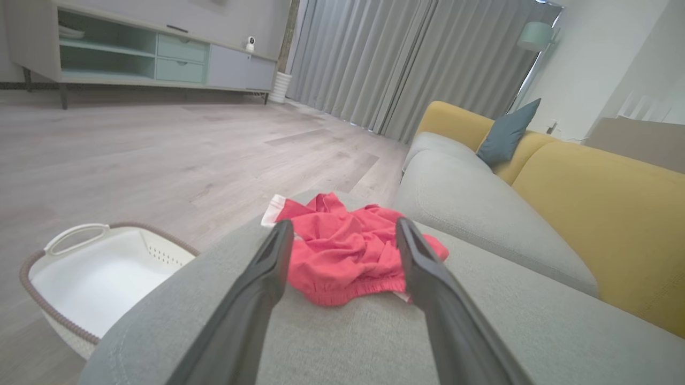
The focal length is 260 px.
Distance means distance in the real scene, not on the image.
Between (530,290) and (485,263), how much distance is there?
0.249 feet

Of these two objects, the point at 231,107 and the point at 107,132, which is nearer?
the point at 107,132

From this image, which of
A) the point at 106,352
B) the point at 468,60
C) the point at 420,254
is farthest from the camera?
the point at 468,60

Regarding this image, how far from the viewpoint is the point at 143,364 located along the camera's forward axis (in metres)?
0.196

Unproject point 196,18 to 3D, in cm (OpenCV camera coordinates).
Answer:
(-121.6, -153.6, 210.0)

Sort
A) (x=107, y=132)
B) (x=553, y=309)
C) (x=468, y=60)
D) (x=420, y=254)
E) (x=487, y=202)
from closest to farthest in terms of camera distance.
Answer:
(x=420, y=254) → (x=553, y=309) → (x=487, y=202) → (x=107, y=132) → (x=468, y=60)

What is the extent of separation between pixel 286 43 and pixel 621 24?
3.109m

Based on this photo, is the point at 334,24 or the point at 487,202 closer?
the point at 487,202

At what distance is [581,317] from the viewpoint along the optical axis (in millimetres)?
386

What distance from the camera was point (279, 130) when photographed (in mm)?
2223

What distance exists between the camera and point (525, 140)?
1.666m

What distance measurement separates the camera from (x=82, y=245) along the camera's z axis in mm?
527

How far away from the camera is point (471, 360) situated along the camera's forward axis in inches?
2.13

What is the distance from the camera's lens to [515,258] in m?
0.673

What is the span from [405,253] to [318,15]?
4294 mm

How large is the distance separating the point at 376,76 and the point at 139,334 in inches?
153.28

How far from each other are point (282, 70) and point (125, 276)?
3.350 metres

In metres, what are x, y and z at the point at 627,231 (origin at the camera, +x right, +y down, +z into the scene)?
(0.806, 0.080, 0.700)

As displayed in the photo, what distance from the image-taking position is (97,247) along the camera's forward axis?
0.545 meters

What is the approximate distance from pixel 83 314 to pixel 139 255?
0.157 meters

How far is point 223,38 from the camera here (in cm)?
244.0

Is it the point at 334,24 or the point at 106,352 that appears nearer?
the point at 106,352

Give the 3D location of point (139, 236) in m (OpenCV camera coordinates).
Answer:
(-0.462, 0.075, 0.583)
